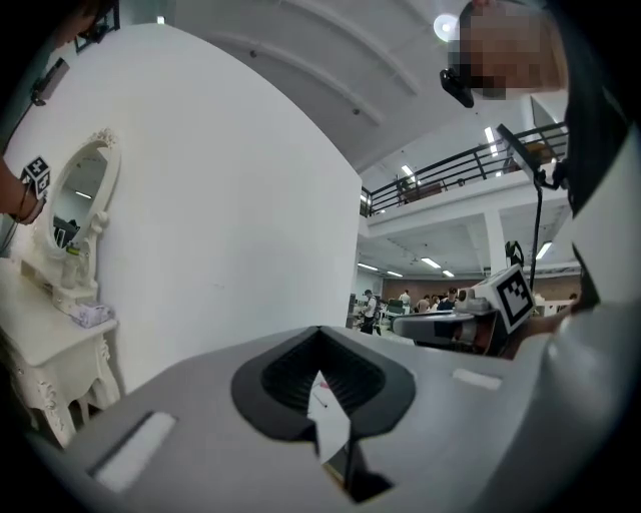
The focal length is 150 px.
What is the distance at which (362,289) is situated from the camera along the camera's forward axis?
521.5 cm

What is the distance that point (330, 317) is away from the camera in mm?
897

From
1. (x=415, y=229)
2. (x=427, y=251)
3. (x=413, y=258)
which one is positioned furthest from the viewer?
(x=413, y=258)

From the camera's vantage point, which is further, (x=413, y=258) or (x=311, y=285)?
(x=413, y=258)

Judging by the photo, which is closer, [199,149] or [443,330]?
[443,330]

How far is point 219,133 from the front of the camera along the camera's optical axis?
0.616 metres

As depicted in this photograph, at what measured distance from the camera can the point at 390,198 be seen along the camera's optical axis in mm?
3172

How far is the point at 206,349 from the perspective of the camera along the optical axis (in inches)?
20.61

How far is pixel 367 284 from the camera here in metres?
5.361

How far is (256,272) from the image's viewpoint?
695 mm

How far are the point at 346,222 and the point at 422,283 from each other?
5944mm

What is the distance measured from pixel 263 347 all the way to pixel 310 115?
5.521 meters

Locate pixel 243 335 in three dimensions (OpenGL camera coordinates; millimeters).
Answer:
(-353, -373, -626)

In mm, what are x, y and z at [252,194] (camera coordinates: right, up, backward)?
(-338, 316, -711)

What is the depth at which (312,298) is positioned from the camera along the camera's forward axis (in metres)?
0.843

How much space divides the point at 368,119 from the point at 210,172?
4.809 m

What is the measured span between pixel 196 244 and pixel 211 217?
141 millimetres
